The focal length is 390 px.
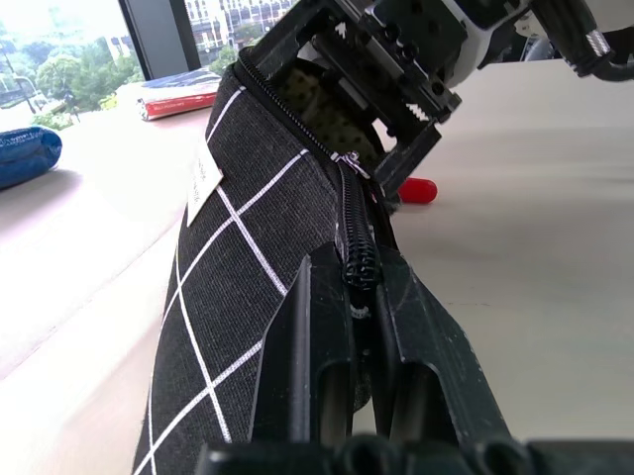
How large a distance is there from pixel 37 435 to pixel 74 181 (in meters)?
0.313

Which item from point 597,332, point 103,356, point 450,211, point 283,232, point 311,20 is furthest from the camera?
point 450,211

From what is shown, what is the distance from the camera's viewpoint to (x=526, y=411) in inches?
5.57

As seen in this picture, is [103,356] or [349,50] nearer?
[349,50]

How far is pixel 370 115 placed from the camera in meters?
0.159

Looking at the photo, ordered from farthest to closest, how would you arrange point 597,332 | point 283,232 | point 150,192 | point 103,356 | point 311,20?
point 150,192 → point 103,356 → point 597,332 → point 311,20 → point 283,232

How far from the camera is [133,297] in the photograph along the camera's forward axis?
22.8cm

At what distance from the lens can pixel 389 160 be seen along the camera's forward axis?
155mm

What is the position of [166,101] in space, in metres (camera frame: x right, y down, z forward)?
(-0.216, -0.203, 0.567)

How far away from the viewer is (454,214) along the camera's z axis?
0.830 ft

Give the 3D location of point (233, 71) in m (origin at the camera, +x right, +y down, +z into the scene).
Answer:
(-0.030, -0.063, 0.145)

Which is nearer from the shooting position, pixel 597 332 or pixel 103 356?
pixel 597 332

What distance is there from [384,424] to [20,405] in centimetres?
18.3

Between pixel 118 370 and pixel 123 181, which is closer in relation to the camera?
pixel 118 370

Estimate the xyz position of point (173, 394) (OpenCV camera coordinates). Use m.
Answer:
(-0.047, 0.051, 0.129)

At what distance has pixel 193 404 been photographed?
0.396 ft

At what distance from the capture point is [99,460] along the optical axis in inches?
5.75

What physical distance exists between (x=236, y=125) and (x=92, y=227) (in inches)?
9.04

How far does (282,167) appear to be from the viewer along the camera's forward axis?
12.8 centimetres

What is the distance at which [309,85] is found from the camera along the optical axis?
0.155 metres

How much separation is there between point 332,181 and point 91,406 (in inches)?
5.70

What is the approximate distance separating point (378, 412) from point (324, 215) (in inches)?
2.36
